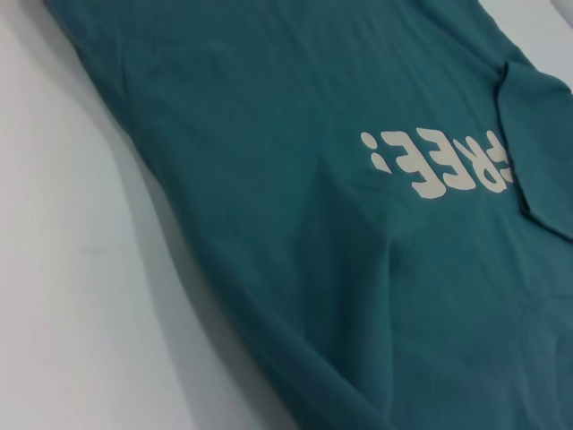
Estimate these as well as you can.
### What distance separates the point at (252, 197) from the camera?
approximately 259 mm

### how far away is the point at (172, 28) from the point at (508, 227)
approximately 254 mm

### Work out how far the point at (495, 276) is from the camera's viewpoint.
approximately 334 mm

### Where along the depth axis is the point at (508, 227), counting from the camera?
approximately 377 mm

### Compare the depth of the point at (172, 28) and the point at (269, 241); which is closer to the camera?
the point at (269, 241)

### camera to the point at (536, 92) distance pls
approximately 516 mm

